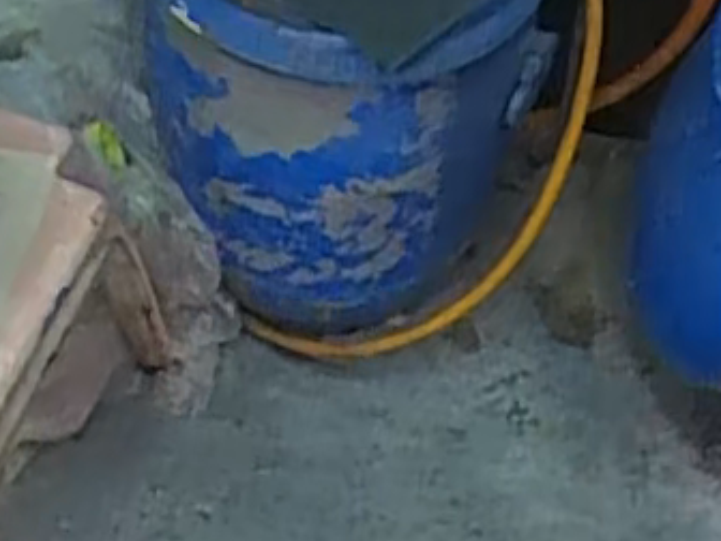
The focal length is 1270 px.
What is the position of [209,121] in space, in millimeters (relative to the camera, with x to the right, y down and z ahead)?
(-137, -135, 1143)

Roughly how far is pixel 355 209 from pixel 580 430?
41.8cm

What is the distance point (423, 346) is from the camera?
1.494 meters

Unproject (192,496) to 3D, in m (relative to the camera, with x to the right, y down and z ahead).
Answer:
(-0.189, 0.253, 1.433)

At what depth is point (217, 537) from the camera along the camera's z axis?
141.4 cm

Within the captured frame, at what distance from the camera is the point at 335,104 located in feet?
3.545

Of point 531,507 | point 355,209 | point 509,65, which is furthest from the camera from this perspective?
point 531,507

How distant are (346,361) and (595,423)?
29.4 cm

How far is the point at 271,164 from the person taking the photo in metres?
1.169

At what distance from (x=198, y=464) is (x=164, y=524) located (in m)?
0.078

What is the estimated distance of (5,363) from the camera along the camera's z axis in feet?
3.300

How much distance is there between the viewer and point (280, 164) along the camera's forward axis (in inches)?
46.08

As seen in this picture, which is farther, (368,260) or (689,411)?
(689,411)

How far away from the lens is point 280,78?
1.070 meters

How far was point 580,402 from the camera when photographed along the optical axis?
1491 millimetres

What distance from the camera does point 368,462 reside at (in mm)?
1460

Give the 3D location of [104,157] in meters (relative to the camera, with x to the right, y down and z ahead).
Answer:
(-0.268, -0.118, 1.322)

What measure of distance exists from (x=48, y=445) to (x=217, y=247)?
294 mm

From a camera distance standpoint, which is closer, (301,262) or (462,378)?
(301,262)

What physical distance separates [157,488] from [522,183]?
597 millimetres

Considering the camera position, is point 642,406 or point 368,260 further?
point 642,406

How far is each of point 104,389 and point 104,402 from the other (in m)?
0.016

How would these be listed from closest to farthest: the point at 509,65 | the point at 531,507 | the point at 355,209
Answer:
the point at 509,65 → the point at 355,209 → the point at 531,507
